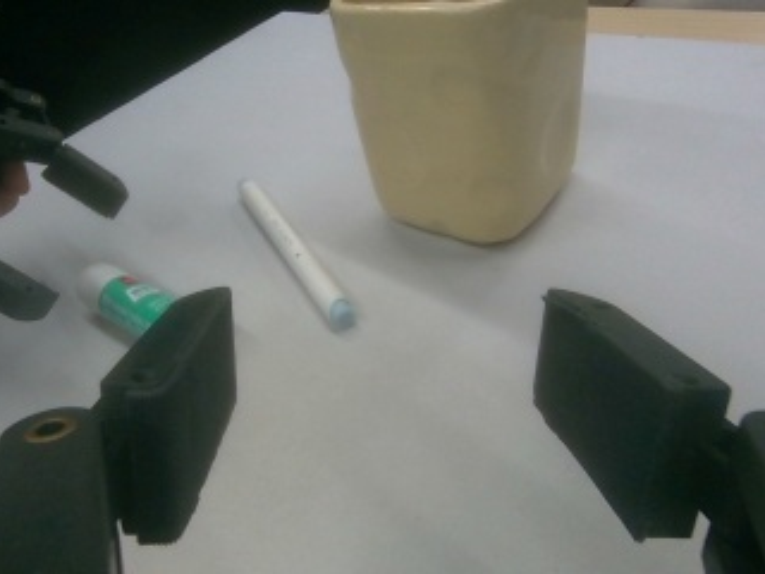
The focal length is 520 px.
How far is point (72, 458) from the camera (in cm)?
5.9
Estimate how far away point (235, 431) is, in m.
0.211
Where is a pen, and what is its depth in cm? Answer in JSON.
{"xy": [333, 304], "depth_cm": 23.3}
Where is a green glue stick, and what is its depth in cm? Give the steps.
Pixel: (125, 300)
Edges: (110, 320), (133, 275)
Span in pixels = √((133 - 110)² + (320 - 275)²) = 51 px
Physical span ≈ 2.5 cm
Distance = focal length · physical span / span in pixels = 520 · 2.5 / 51 = 25.5 cm
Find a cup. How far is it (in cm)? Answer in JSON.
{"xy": [464, 65], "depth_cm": 18.3}
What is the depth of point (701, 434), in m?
0.068
